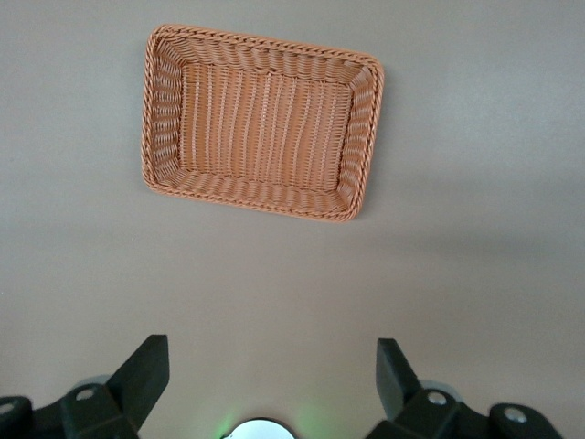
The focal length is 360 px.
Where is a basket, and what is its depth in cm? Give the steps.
Location: (259, 123)
Edge pixels: (145, 105), (373, 141)
Apparent size = sqrt((373 - 145)**2 + (141 - 105)**2) = 231 px
Real size ~ 34.4 cm
Depth = focal length * real size / apparent size = 360 * 34.4 / 231 = 53.6 cm
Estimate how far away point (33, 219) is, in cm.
64.2
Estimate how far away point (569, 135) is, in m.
0.560
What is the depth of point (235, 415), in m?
0.713
